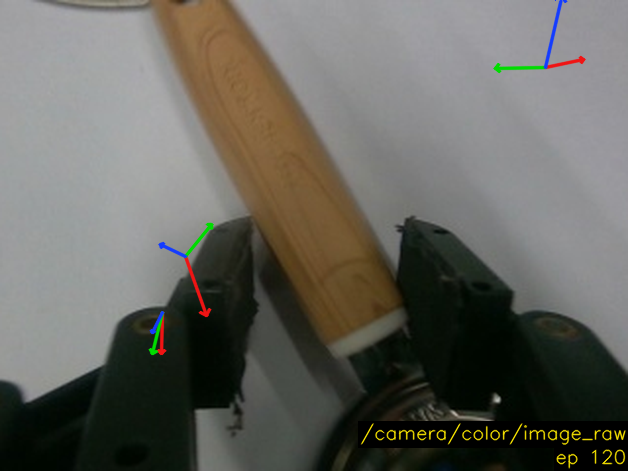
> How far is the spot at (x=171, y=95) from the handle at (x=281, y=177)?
4.9 centimeters or so.
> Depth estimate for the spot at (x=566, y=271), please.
About 11.9 centimeters from the camera.
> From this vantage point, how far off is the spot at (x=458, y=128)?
Its depth is about 12.5 centimeters.
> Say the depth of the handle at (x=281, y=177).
Looks like 9.6 centimeters.
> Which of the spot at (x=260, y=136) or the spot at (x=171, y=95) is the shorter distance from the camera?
That would be the spot at (x=260, y=136).
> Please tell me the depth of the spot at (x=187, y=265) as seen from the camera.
The camera is 10.9 centimeters from the spot at (x=187, y=265).
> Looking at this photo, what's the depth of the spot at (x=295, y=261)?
I'd estimate 9.3 centimeters.
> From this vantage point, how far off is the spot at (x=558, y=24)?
Looks like 13.6 centimeters.
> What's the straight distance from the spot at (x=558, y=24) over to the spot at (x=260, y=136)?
Straight line: 10.5 centimeters.
